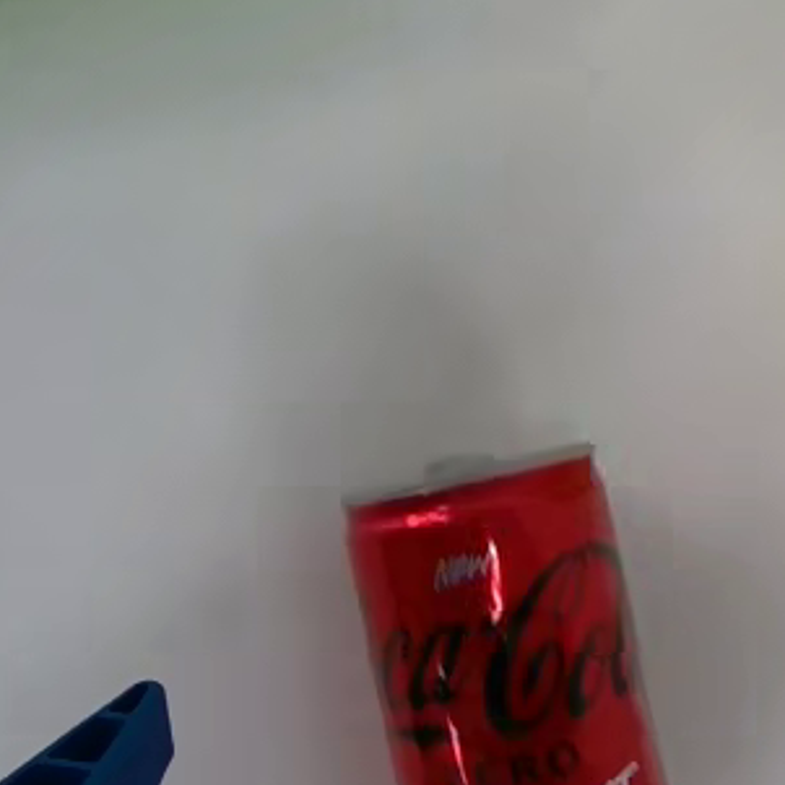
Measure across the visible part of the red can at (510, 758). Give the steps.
Real size ~ 4.8 cm
Edge pixels: (397, 783), (651, 727)
Size in pixels = sqrt((651 - 397)**2 + (783 - 727)**2) = 260 px
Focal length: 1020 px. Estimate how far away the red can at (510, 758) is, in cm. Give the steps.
Distance from the camera = focal length * real size / size in pixels = 1020 * 4.8 / 260 = 18.8 cm
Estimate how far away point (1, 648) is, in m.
0.201
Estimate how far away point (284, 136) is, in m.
0.229
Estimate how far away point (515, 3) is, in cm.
24.9
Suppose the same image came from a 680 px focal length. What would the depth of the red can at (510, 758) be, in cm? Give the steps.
Distance from the camera = focal length * real size / size in pixels = 680 * 4.8 / 260 = 12.6 cm
